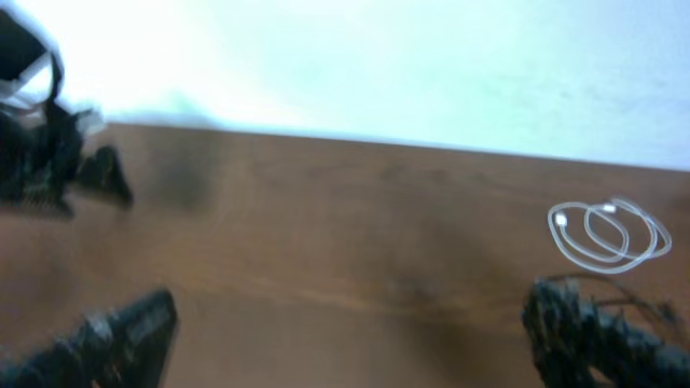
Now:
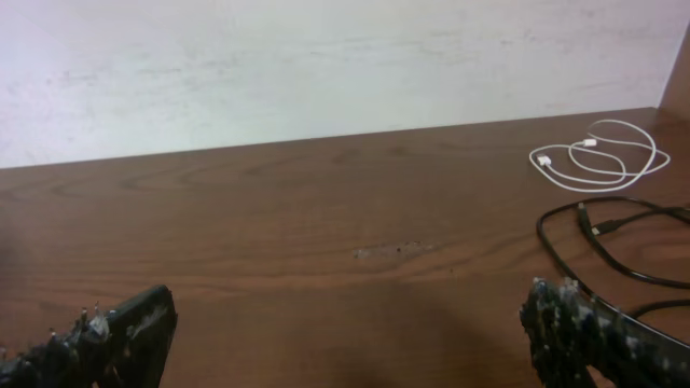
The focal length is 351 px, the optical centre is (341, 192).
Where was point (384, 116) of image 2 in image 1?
[435, 134]
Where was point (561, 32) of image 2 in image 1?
[625, 97]
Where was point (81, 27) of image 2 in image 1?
[180, 15]
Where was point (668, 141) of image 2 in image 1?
[679, 223]
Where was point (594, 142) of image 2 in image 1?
[613, 209]
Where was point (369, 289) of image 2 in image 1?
[390, 319]
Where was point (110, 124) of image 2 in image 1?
[194, 95]
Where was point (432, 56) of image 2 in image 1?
[494, 94]
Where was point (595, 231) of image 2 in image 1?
hidden
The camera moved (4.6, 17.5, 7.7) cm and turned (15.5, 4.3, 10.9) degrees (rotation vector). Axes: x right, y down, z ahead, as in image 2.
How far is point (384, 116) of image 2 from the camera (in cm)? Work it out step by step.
Match in image 1: (435, 134)
Lens distortion: small
Without the rotation = (435, 134) rotated by (-15.5, -4.3, -10.9) degrees = (403, 215)
Disparity in y = 215 - 116 = 99 px
Pixels from centre = 215 - 192 = 23 px
Depth = (focal length * move down - pixels from centre * move ahead) / disparity = (351 * 17.5 - 23 * 7.7) / 99 = (6142.5 - 177.1) / 99 = 5965.4 / 99 = 60.3 cm
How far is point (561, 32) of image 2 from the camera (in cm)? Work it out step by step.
Match in image 1: (625, 97)
Lens distortion: small
Without the rotation = (625, 97) rotated by (-15.5, -4.3, -10.9) degrees = (559, 152)
Disparity in y = 152 - 32 = 120 px
Pixels from centre = 152 - 192 = -40 px
Depth = (focal length * move down - pixels from centre * move ahead) / disparity = (351 * 17.5 - (-40) * 7.7) / 120 = (6142.5 - (-308)) / 120 = 6450.5 / 120 = 53.8 cm
